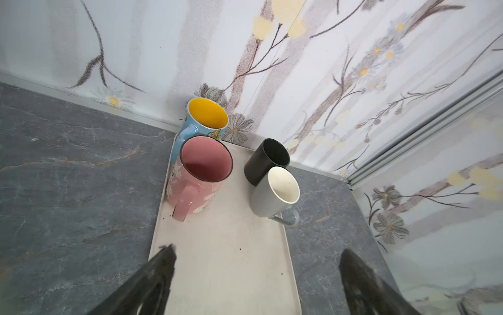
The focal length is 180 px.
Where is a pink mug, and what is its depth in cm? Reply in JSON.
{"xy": [208, 158], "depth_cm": 31.7}
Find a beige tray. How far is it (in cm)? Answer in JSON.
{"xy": [233, 267], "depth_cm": 31.8}
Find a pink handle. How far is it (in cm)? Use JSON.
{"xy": [182, 208], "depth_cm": 26.0}
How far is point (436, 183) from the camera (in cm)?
57.3
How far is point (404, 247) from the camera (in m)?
0.609
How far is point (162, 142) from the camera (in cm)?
39.3
